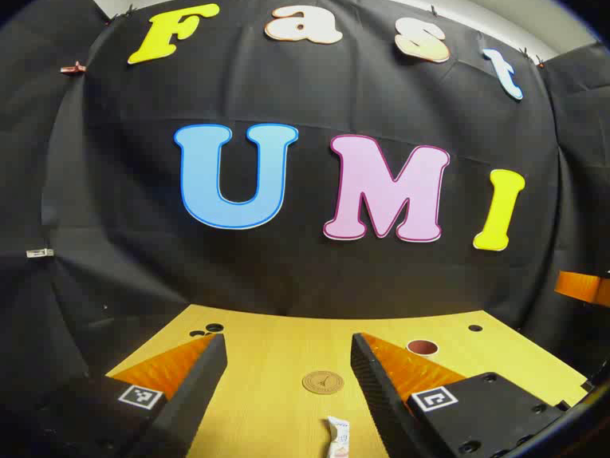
Operator: Tell me the distance from the viewpoint to the point at (163, 363).
A: 9.8 centimeters
B: 4.6 centimeters
Robot: A
Operator: In three-dimensional space, how far apart are the point at (366, 190) and the wooden bench @ (269, 410)?
A: 61.2 centimeters
B: 127.0 centimeters
Robot: A
Operator: Has the wooden bench @ (269, 410) got more than 20 centimeters of space between it and the camera?
A: Yes
B: No
Robot: A
Operator: Tell me the distance between the camera and the point at (382, 217).
A: 92.0 centimeters
B: 65.7 centimeters
Robot: B
Operator: Depth estimate for the point at (352, 243), please.
A: 104.0 centimeters
B: 44.6 centimeters
C: 68.1 centimeters
D: 158.7 centimeters
Robot: C
Operator: Has the point at (366, 190) got more than 90 centimeters of space between it and the camera?
A: No
B: Yes
Robot: A
